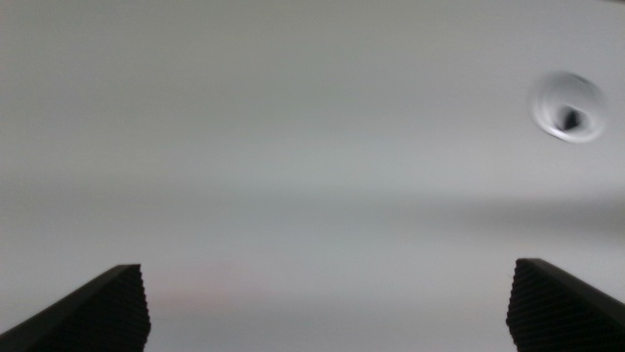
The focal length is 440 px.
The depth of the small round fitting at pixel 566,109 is 35.1 cm.
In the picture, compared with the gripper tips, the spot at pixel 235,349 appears lower.
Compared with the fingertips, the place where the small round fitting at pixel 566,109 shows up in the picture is higher.
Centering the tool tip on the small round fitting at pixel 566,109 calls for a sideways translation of 19.3 cm to the right.
